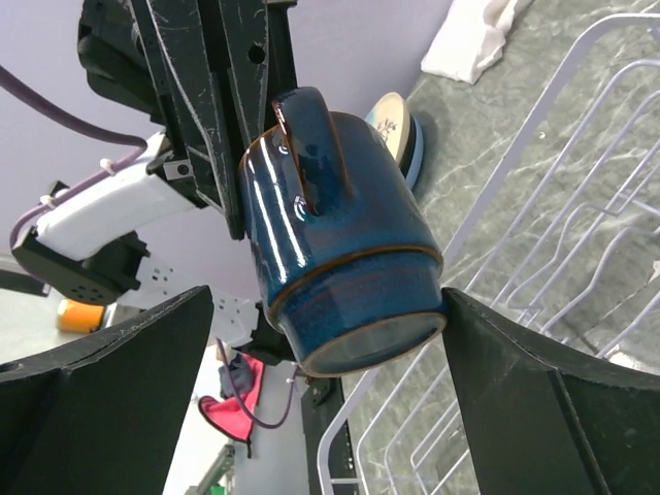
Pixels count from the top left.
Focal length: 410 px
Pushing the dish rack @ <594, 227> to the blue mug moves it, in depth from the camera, closer
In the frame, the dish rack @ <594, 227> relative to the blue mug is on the right.
